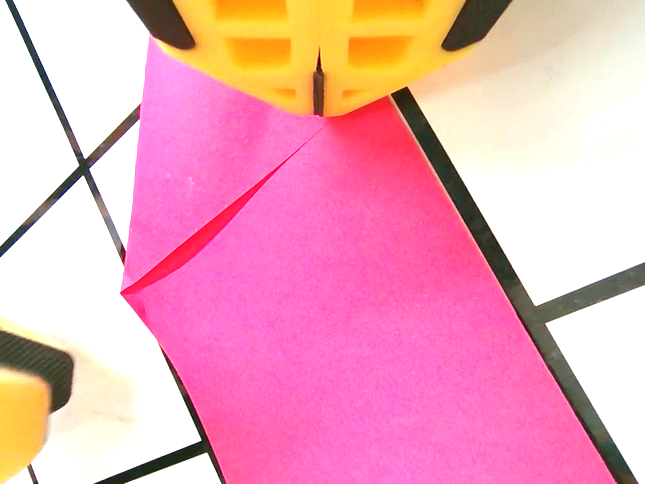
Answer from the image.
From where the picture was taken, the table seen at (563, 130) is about 7.7 cm away.
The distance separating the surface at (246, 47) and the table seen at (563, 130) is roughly 6.3 cm.
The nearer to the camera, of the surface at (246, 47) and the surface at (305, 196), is the surface at (246, 47).
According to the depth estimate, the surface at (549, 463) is 8.3 cm from the camera.
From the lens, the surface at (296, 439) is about 10.8 cm away.
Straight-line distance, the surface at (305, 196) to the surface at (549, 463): 8.0 cm.
